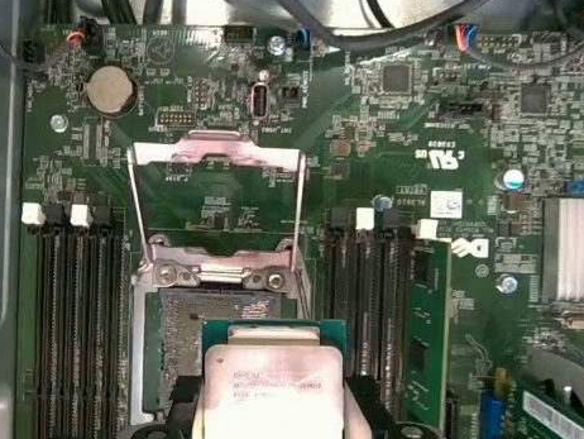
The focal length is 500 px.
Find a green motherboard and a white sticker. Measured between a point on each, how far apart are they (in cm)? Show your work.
Green motherboard: at (413, 133), depth ~ 21.3 cm
White sticker: at (446, 203), depth ~ 21.2 cm
Difference in the image plane ~ 3.3 cm
Depth difference = 21.3 - 21.2 = 0.1 cm
Straight-line distance = sqrt(difference in the image plane**2 + depth difference**2) = sqrt(3.3**2 + 0.1**2) = 3.3 cm
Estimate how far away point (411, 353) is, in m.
0.20
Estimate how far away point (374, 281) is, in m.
0.21
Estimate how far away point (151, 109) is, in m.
0.22
